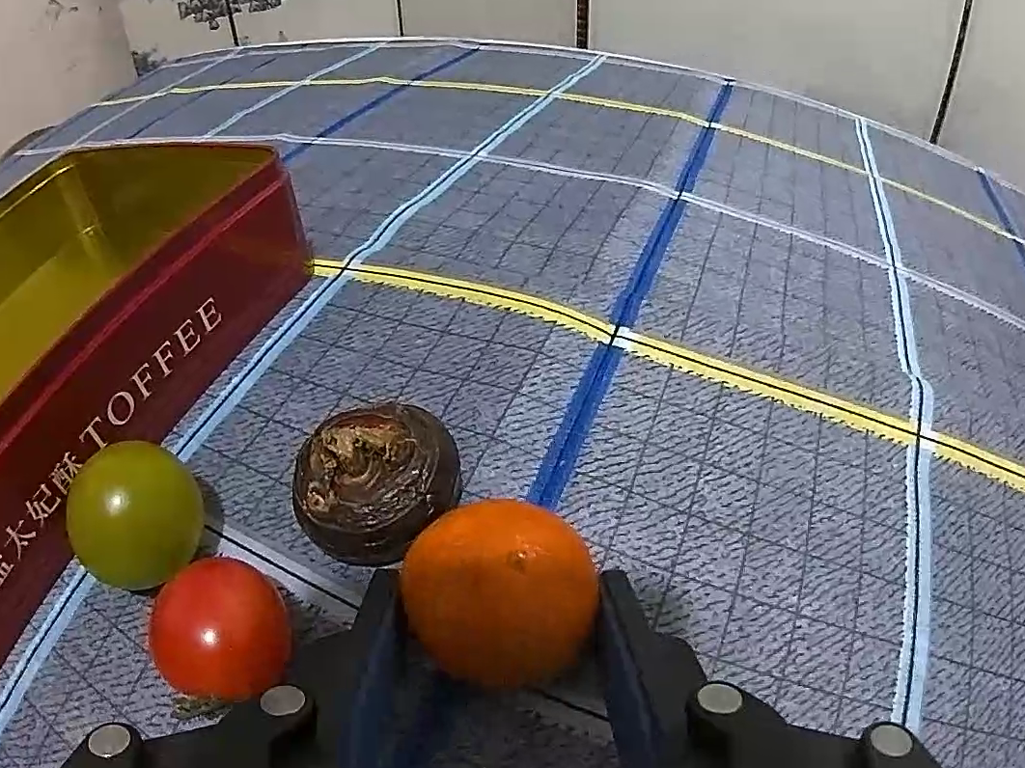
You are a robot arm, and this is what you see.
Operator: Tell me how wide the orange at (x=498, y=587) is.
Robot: 3.7 cm
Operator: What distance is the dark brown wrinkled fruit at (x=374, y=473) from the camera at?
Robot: 12.4 cm
